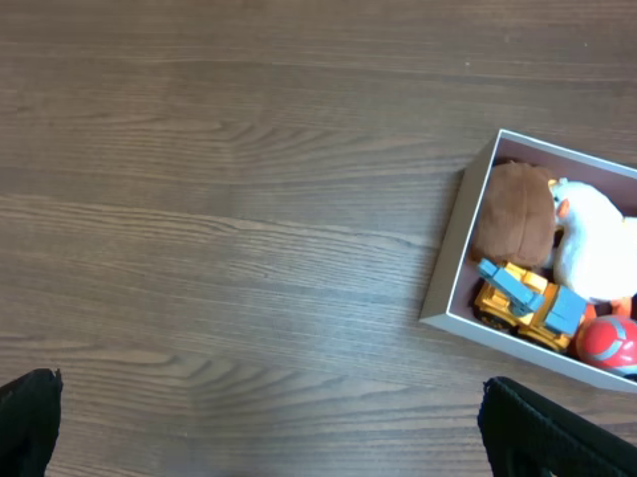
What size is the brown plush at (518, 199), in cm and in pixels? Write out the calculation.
Physical size ≈ 9.6 cm
Edges: (509, 260), (525, 163)
Size in pixels = √((525 - 509)² + (260 - 163)²) = 98 px
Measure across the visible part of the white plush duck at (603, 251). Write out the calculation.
Physical size ≈ 10.6 cm
Edges: (602, 194), (605, 301)
Size in pixels = √((605 - 602)² + (301 - 194)²) = 107 px
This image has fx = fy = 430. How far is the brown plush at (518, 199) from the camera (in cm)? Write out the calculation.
Depth = focal length × physical size / size in pixels = 430 × 9.6 / 98 = 42.1 cm
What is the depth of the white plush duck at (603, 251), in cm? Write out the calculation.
Depth = focal length × physical size / size in pixels = 430 × 10.6 / 107 = 42.6 cm
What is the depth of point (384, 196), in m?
0.497
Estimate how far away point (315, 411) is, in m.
0.445
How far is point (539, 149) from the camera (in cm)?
41.4
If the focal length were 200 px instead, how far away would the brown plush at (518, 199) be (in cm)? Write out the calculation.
Depth = focal length × physical size / size in pixels = 200 × 9.6 / 98 = 19.6 cm
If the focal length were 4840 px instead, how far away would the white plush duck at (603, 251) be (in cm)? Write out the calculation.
Depth = focal length × physical size / size in pixels = 4840 × 10.6 / 107 = 479.5 cm
